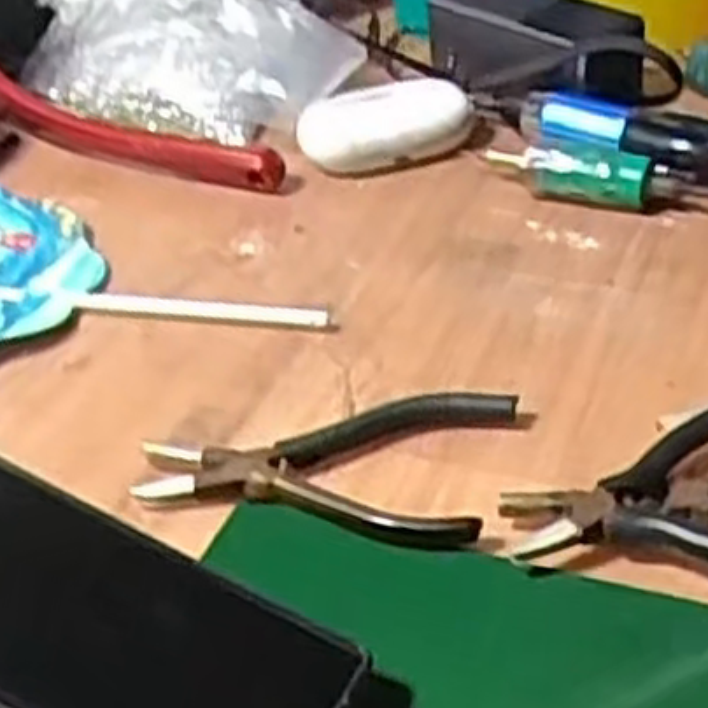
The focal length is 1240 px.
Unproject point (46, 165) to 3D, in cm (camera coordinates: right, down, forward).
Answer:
(-17.6, -10.7, 75.5)

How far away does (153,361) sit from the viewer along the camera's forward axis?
1.853 ft

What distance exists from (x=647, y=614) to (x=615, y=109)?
1.039 feet

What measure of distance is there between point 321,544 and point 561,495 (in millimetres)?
91

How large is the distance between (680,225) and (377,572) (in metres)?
0.27

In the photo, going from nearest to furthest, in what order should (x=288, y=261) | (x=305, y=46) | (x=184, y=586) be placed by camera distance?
(x=184, y=586), (x=288, y=261), (x=305, y=46)

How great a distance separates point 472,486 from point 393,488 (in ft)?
0.10

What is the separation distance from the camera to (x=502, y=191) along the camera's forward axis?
0.65 meters

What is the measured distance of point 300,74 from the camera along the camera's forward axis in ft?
2.35

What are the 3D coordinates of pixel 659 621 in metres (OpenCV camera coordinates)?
(0.103, 0.090, 0.404)

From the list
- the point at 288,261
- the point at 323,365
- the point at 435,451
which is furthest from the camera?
the point at 288,261

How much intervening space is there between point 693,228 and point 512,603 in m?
0.26

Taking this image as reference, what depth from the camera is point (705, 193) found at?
600 millimetres

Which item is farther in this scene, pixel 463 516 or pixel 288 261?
pixel 288 261

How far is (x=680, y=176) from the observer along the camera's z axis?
0.60 meters

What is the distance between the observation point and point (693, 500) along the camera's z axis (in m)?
0.43

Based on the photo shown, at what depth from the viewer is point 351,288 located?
58.1 cm

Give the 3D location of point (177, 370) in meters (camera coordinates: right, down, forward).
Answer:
(-0.076, 0.008, 0.555)

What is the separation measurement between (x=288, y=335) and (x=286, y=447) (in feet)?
0.28

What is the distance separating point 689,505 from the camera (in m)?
0.43

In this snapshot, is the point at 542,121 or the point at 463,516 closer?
the point at 463,516

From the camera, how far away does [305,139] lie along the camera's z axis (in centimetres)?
68.4

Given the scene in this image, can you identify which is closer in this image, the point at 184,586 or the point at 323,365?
the point at 184,586
